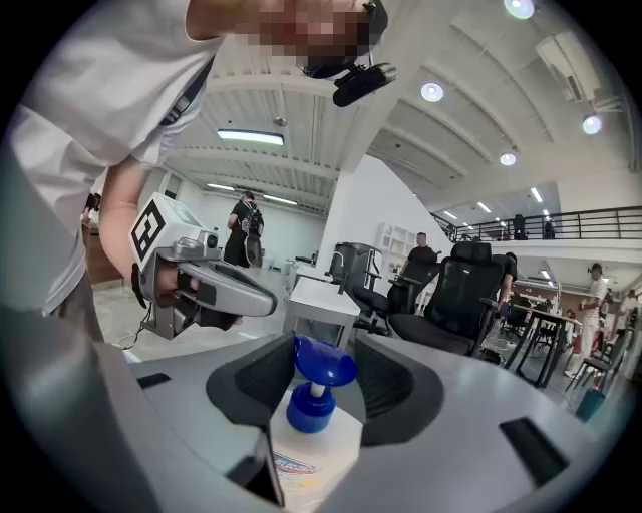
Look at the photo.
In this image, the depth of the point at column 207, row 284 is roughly 11.4 centimetres.
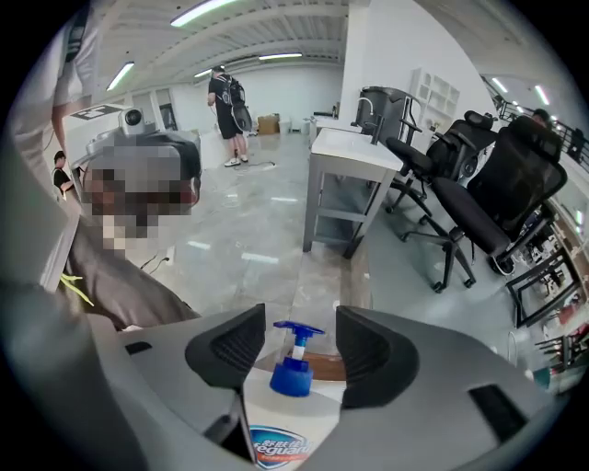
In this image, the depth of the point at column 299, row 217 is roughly 140.5 centimetres.
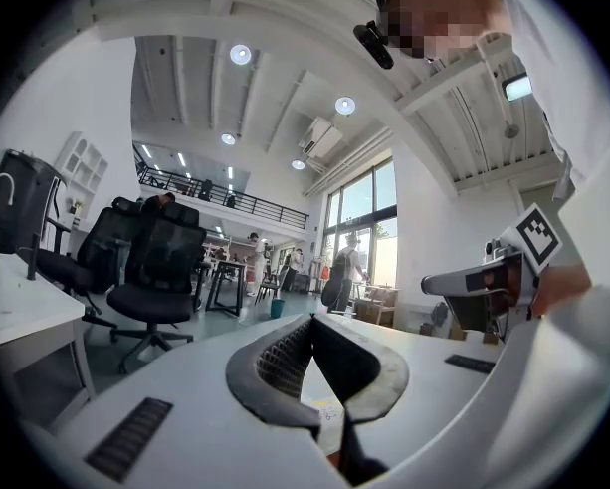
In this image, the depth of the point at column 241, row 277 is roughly 228.6 centimetres.
